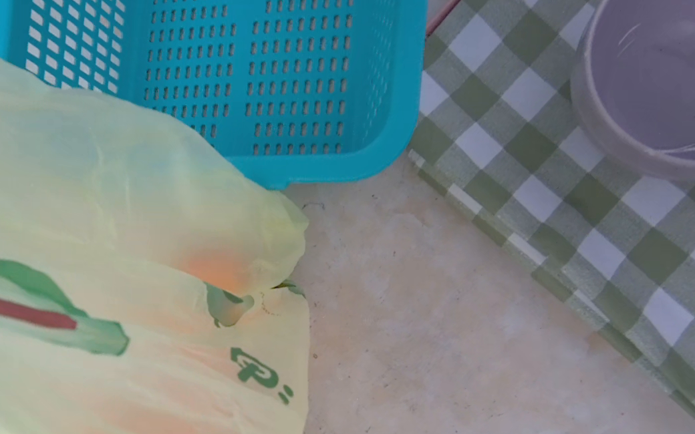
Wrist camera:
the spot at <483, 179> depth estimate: 31.7 cm.
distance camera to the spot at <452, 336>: 31.6 cm.
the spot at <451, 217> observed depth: 33.2 cm.
